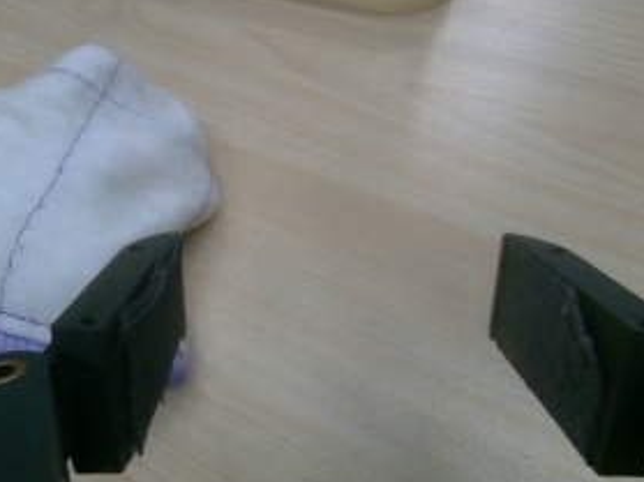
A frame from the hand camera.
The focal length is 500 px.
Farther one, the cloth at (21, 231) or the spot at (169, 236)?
The cloth at (21, 231)
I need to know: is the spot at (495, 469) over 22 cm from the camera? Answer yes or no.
No
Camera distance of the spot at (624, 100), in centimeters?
21.1 cm
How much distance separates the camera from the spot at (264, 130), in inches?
8.0 in
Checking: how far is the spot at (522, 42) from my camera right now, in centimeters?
23.4 cm
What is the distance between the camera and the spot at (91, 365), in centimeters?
6.5 cm
